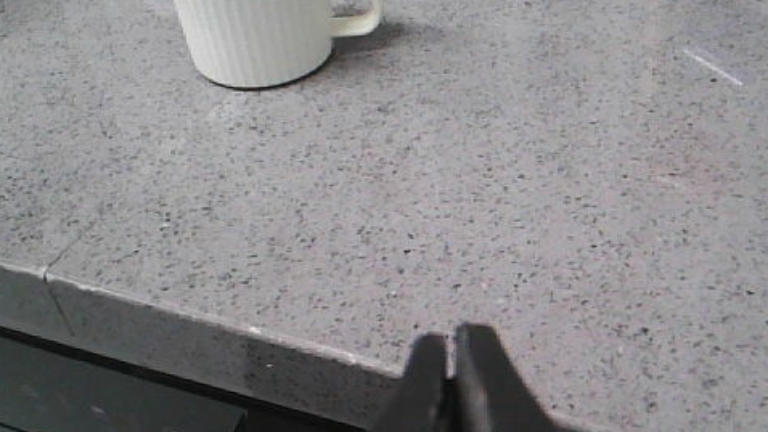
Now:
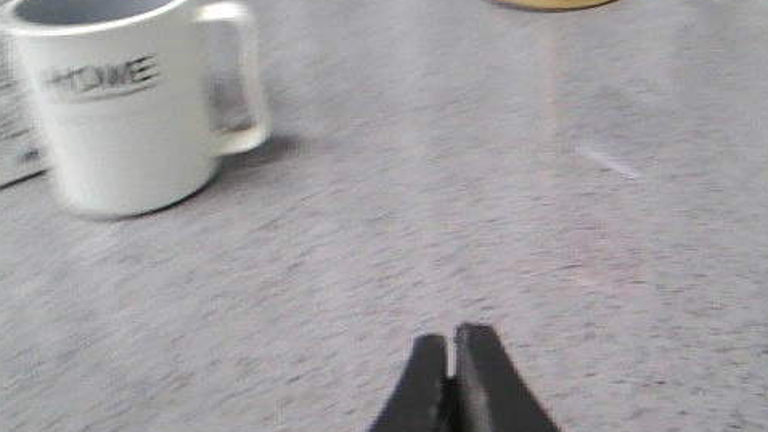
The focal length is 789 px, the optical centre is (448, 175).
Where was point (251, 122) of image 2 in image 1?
[367, 8]
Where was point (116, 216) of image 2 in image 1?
[243, 87]
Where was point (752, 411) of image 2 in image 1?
out of view
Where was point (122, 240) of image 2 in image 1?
[249, 110]
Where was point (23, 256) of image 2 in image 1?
[162, 117]
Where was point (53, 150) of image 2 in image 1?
[185, 22]
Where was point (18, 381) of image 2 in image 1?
[165, 229]
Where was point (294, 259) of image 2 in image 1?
[407, 143]
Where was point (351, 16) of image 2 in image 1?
out of view
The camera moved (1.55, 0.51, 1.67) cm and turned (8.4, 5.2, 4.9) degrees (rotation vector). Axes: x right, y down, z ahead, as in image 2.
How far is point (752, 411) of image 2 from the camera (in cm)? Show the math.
Same point in image 1: out of view, so can't triangulate
Depth by eye ≈ 26.4 cm
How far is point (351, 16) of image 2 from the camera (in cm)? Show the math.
Same point in image 1: out of view, so can't triangulate
Depth by eye ≈ 60.5 cm
